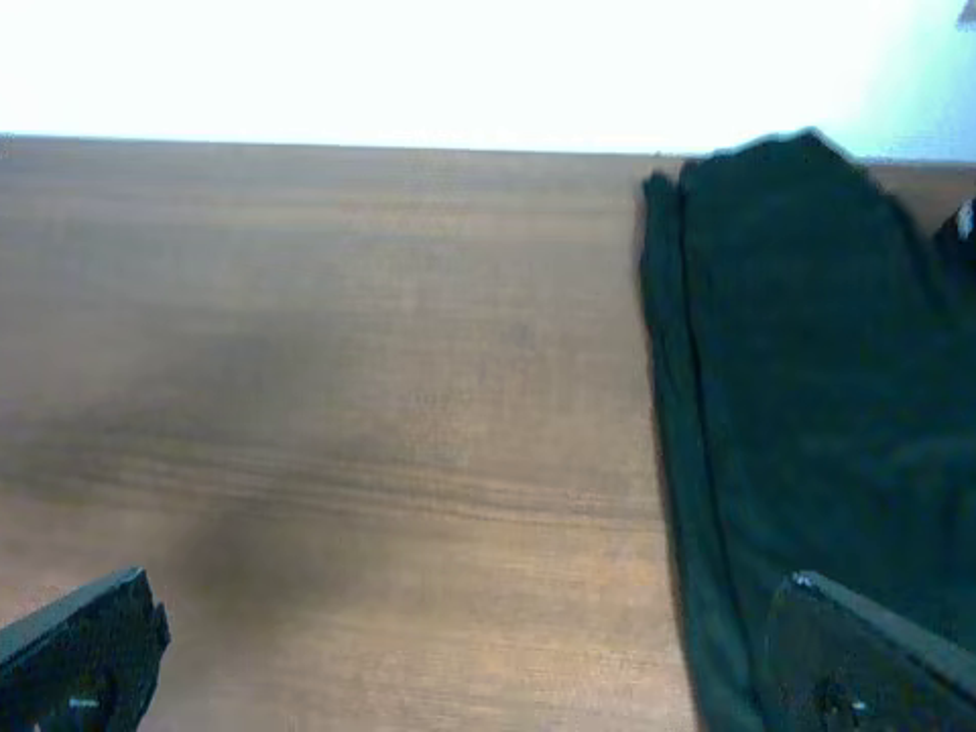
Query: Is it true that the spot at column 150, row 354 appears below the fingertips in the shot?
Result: No
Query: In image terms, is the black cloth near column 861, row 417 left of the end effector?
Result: No
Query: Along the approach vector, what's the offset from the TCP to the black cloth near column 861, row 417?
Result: About 29.8 cm
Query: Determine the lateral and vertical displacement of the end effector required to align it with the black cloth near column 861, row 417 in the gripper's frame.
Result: Right by 25.2 cm, down by 13.5 cm
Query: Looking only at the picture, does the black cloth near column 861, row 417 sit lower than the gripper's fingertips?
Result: No
